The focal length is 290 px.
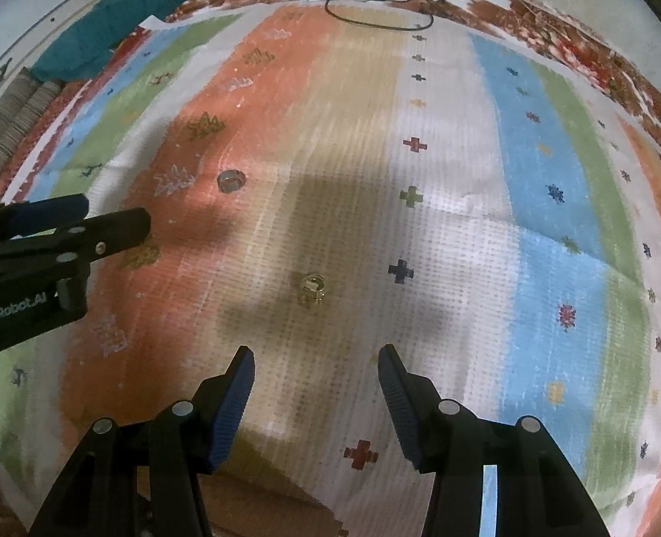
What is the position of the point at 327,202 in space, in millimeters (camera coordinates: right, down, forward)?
(-2, -46, 197)

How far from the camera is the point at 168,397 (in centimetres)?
15.1

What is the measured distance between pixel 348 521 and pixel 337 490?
2.4cm

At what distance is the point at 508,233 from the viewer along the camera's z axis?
183 mm

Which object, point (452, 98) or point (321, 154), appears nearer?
point (321, 154)

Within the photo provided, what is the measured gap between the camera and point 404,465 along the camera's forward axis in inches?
5.34

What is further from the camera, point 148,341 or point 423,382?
point 148,341

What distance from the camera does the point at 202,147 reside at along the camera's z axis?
22.1cm

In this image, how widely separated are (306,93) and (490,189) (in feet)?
0.615

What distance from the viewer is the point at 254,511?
0.126 metres

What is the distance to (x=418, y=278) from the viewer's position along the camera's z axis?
176 mm

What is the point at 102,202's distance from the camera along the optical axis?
0.205 m

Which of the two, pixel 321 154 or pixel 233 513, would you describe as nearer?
pixel 233 513

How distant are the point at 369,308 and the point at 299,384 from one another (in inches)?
2.41

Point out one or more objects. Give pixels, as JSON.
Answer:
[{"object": "small gold ring", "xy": [311, 288]}]

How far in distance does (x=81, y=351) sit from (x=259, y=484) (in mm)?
167

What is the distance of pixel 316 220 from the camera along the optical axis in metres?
0.193

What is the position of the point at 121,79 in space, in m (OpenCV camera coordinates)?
(-0.342, -0.324, 0.304)
